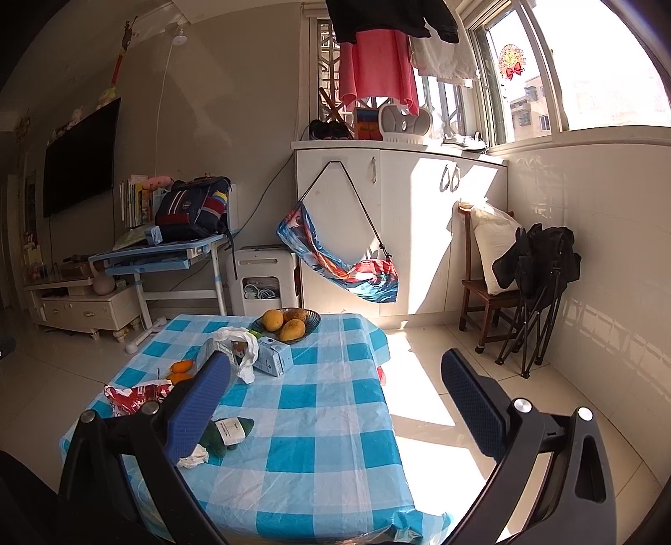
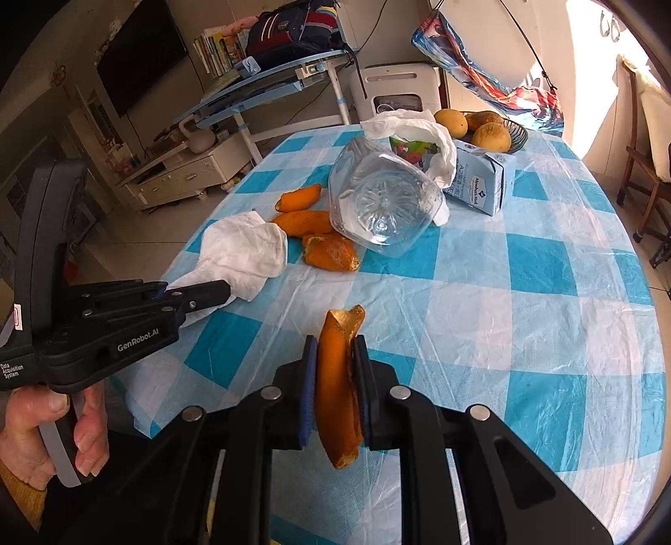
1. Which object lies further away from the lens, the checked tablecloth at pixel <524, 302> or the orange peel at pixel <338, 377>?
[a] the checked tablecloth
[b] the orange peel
a
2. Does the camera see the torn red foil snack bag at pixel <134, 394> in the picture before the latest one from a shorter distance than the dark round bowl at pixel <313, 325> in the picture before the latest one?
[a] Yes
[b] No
a
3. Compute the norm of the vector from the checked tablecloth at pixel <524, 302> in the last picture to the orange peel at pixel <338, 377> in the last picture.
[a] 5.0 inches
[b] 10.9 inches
a
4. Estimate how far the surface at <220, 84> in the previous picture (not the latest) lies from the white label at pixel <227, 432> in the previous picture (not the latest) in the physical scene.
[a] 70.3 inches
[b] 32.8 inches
a
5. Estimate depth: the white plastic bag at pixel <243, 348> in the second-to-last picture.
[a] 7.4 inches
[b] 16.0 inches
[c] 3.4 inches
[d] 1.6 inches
b
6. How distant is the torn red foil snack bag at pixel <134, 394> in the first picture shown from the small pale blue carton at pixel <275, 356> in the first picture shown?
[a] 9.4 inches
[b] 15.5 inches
a
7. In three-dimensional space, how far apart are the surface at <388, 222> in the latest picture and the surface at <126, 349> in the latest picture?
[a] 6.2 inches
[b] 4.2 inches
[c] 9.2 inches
a
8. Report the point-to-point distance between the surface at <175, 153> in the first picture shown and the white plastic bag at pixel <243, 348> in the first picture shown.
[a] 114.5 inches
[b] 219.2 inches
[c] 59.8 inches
c
